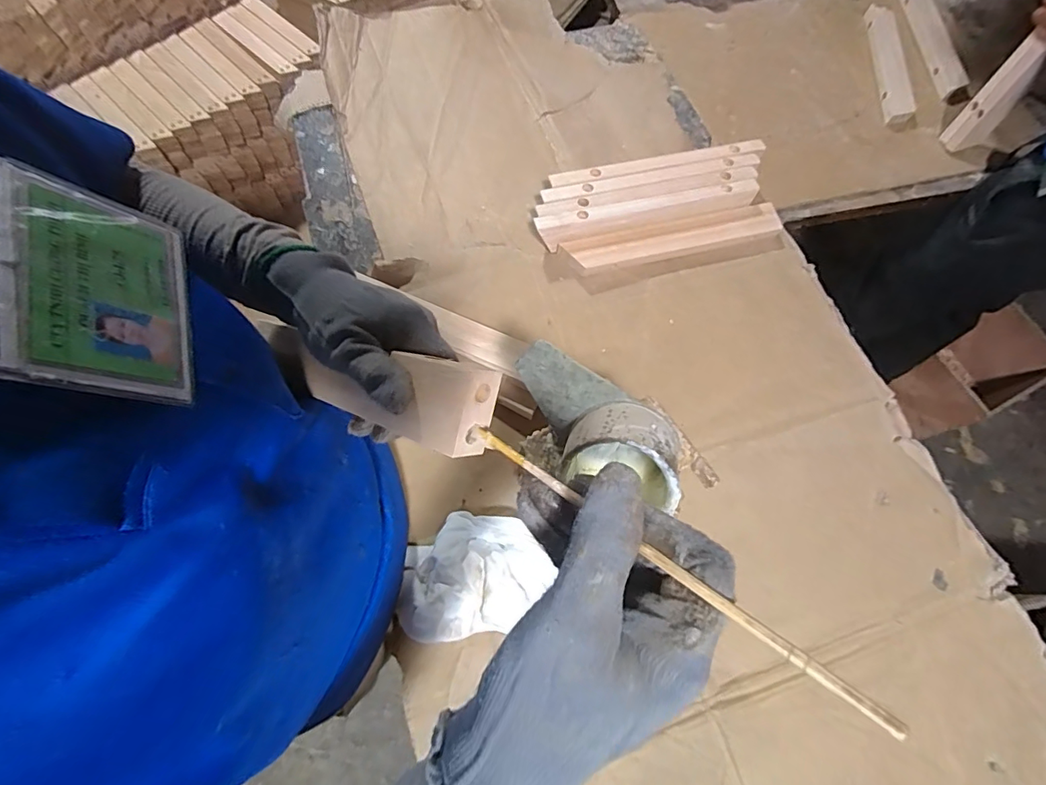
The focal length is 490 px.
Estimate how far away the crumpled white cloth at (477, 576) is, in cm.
46.4
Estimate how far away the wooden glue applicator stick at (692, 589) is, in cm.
18.6
